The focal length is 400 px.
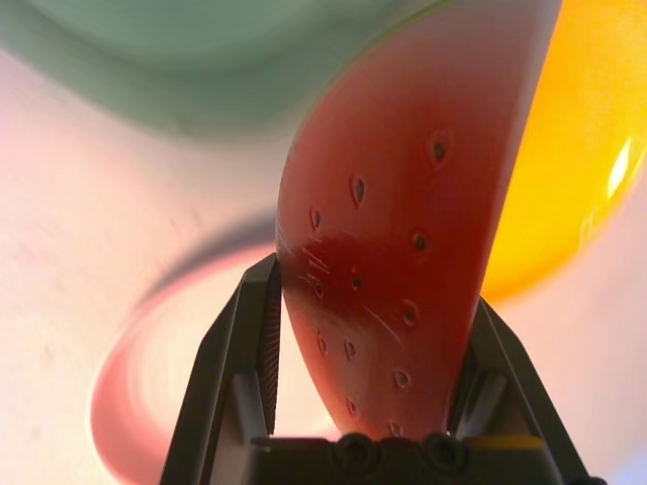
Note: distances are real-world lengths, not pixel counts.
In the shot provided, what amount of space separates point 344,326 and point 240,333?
3.0 centimetres

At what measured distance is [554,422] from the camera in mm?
72

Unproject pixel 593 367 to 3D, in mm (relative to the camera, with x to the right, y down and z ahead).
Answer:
(269, 122, 383)

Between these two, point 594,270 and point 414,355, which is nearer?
point 414,355

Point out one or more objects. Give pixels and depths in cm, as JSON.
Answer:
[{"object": "watermelon wedge", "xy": [394, 223], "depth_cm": 8.3}]

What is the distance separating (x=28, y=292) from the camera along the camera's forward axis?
17.8cm

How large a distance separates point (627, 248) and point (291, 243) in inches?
12.68

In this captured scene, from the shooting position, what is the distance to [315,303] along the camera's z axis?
11.3cm

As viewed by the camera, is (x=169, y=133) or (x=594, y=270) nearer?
(x=169, y=133)

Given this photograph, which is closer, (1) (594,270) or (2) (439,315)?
(2) (439,315)

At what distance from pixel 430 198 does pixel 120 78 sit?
0.134 m

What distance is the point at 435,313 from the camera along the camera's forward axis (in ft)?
0.273

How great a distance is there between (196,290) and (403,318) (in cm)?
14.1

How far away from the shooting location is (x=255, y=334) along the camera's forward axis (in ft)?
0.288

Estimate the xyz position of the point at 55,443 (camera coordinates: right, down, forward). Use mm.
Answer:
(-149, 114, 223)

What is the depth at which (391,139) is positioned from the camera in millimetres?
78

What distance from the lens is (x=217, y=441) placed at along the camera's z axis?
2.63 inches

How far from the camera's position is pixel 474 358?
0.283 feet
